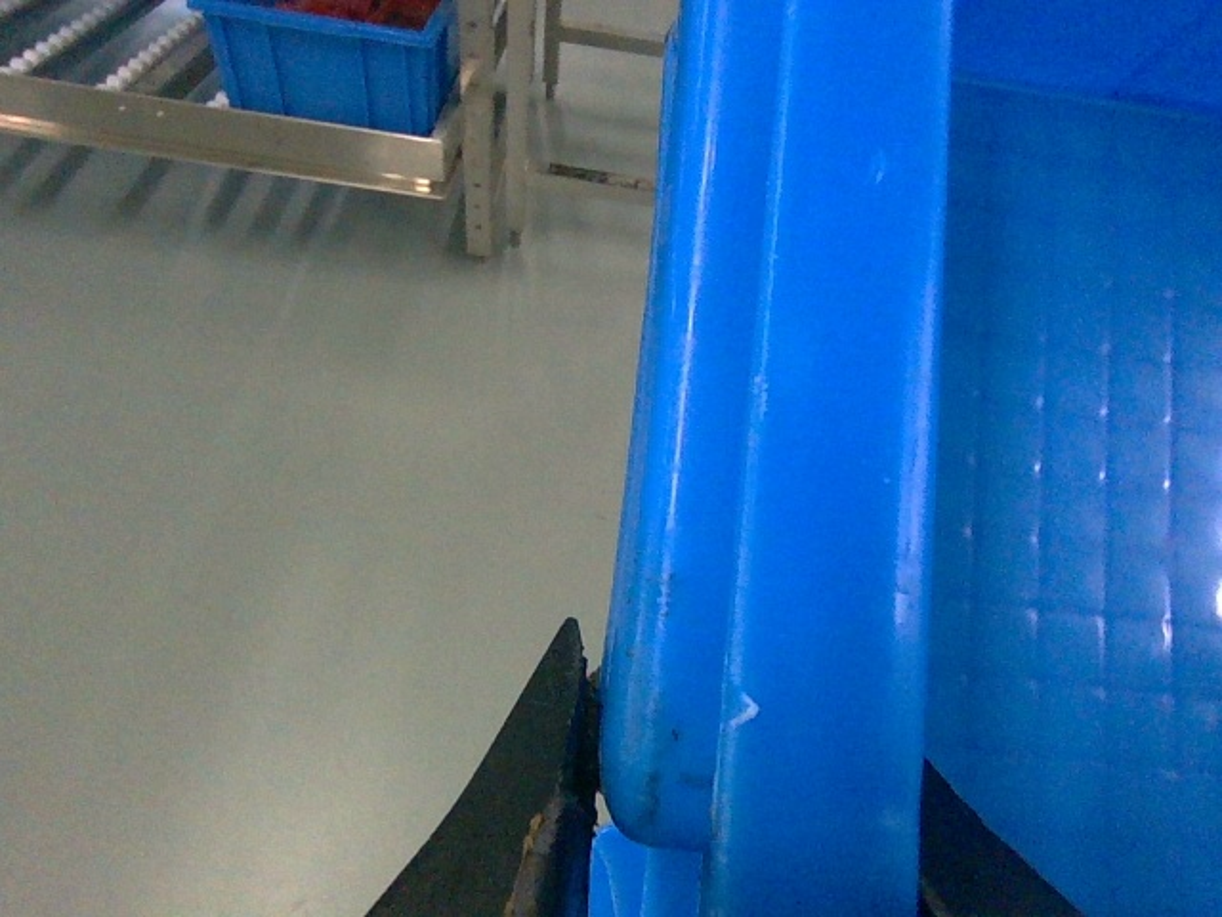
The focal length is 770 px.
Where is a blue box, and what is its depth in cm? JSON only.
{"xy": [335, 65], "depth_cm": 111.6}
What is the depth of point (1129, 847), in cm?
21.3
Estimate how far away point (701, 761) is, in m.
0.067
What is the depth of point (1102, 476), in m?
0.233
